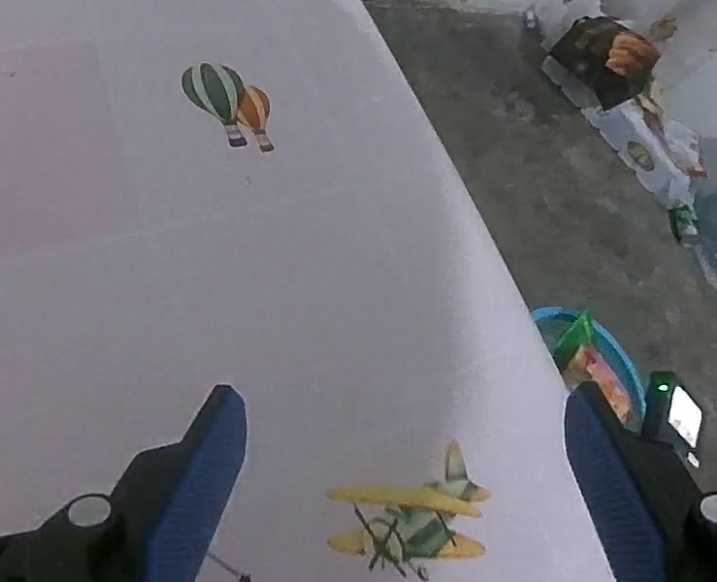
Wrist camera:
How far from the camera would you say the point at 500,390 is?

10.2 in

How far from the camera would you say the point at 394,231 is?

10.7 in

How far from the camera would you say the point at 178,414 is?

7.5 in

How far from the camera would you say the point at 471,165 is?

42.5 in

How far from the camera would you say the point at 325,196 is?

10.3 in

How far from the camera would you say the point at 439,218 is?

11.4 in

